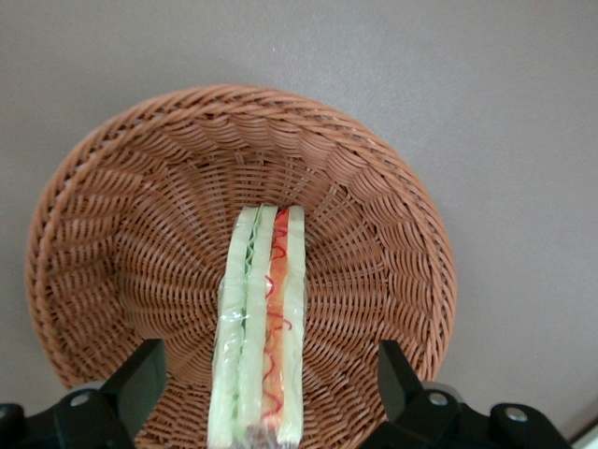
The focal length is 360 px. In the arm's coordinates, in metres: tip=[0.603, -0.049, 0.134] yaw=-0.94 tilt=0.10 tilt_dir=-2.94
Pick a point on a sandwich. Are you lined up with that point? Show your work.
Sandwich: at (263, 327)
Where the gripper would land: (285, 290)
Gap right in the picture ≈ -0.012 m
Gap up in the picture ≈ -0.015 m
Picture right, in the arm's axes = (cos(yaw), sin(yaw)) = (cos(-0.94), sin(-0.94)) = (0.590, -0.808)
Picture up, in the arm's axes = (-sin(yaw), cos(yaw)) = (0.808, 0.590)
Move = gap right × picture right + gap up × picture up = -0.012 × (0.590, -0.808) + (-0.015) × (0.808, 0.590) = (-0.019, 0.001) m
Goal = tip + move = (0.603, -0.049) + (-0.019, 0.001) = (0.584, -0.048) m
Length of the move = √((-0.019)² + 0.001²) = 0.019 m
Lined up (within 0.02 m)? 0.019 < 0.02, so yes
